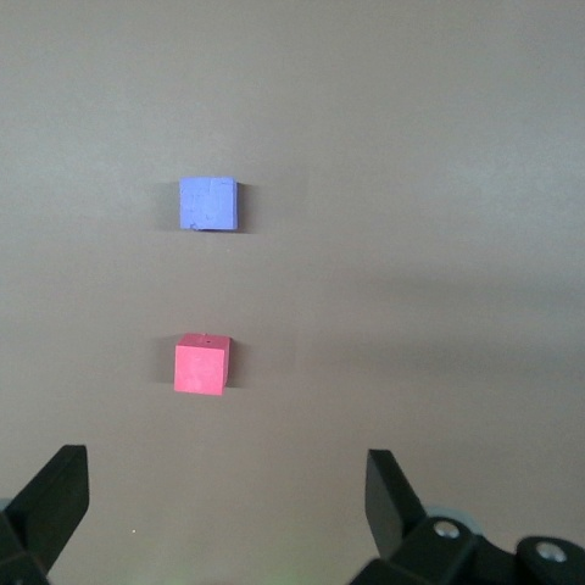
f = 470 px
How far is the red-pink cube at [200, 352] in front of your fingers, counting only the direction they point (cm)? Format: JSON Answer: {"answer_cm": 40.8}
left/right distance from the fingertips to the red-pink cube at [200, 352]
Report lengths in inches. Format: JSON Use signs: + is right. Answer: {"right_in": -2.3}
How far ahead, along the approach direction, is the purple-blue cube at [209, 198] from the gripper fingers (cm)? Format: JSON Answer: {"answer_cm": 39.2}
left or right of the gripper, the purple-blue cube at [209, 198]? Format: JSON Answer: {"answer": "left"}
